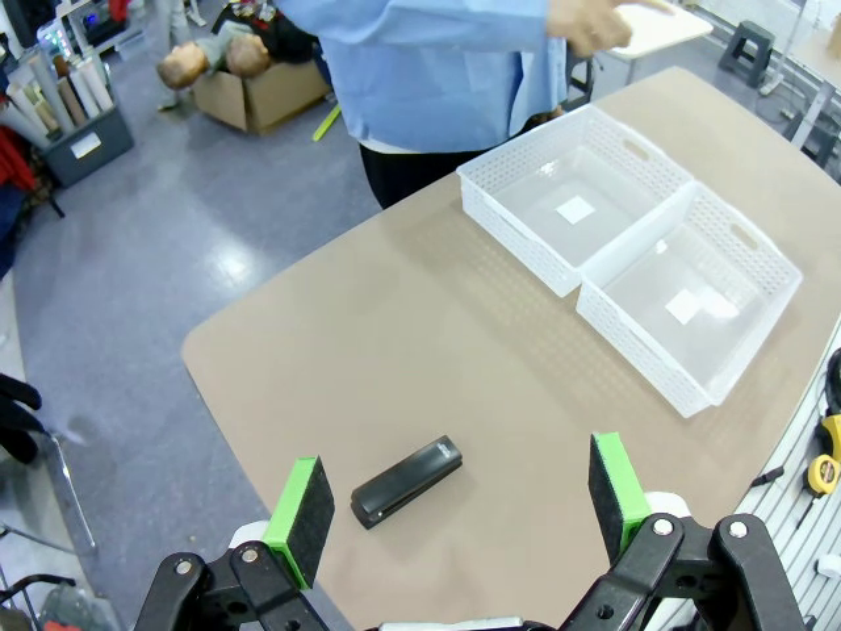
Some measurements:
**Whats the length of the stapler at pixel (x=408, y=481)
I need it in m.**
0.115

